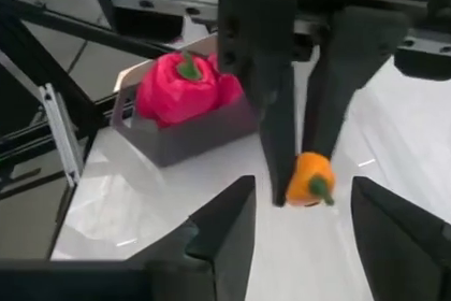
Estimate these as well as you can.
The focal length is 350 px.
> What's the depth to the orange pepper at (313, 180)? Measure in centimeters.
It's about 12.3 centimeters away.
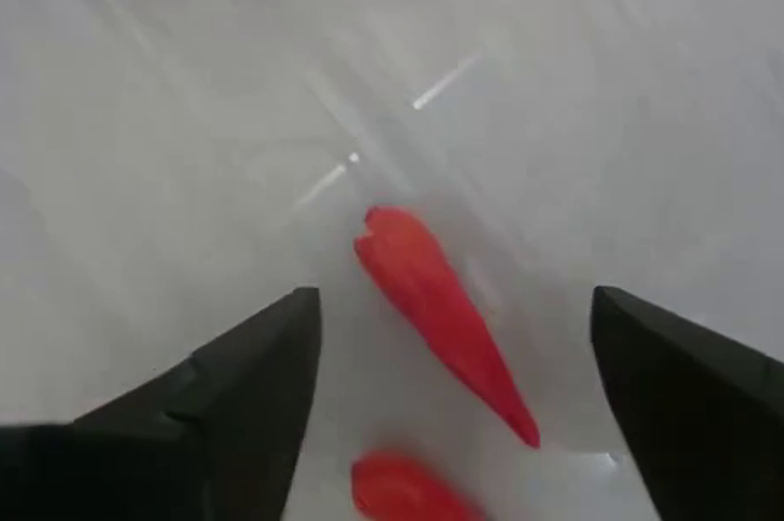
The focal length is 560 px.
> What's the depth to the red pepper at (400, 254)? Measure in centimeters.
It's about 11.1 centimeters away.
